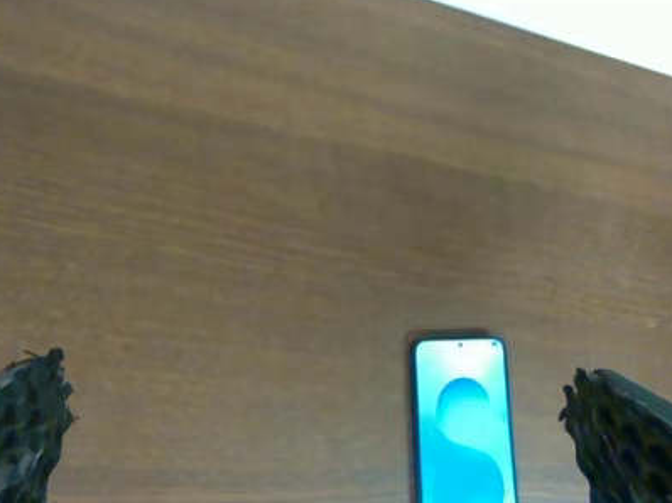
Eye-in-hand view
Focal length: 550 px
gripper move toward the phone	right 9.5 cm, down 22.8 cm and forward 22.1 cm
